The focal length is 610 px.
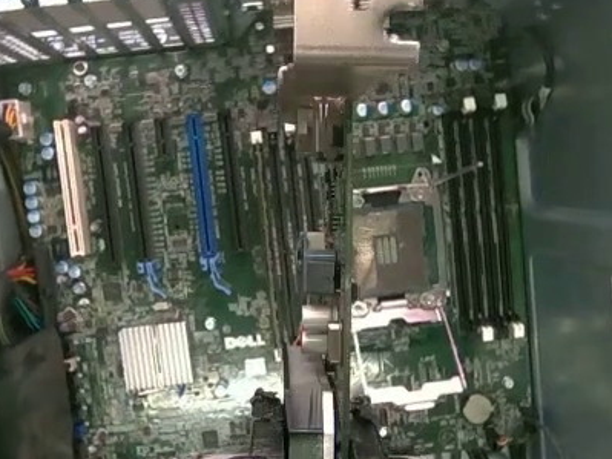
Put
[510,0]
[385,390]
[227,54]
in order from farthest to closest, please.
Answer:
[227,54] > [385,390] > [510,0]

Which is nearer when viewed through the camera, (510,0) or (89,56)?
(510,0)

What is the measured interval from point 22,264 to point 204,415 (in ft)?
0.498

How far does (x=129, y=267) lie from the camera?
1.281 feet

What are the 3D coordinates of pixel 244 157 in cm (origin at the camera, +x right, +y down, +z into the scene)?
(-4.0, -4.7, 39.1)

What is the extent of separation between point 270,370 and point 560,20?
27.0 cm

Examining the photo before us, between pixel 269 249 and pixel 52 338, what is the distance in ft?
0.471

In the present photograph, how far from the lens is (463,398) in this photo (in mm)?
409

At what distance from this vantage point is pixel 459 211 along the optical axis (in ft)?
1.313

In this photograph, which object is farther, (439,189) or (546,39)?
(439,189)

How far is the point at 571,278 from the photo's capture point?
345 millimetres

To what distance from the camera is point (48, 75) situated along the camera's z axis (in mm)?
380

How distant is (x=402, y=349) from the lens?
0.405 meters

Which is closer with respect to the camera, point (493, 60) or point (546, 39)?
point (546, 39)

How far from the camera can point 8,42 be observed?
0.323 m

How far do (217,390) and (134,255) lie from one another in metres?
0.105

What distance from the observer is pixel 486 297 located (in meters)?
0.405

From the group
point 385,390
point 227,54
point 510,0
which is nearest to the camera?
point 510,0

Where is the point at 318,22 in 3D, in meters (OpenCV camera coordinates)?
(0.002, -0.038, 0.112)

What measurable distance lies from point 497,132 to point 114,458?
0.333 meters

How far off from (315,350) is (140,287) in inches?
10.33

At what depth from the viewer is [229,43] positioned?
38.4cm

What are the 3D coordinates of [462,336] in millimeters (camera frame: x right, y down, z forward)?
(104, 72, 407)
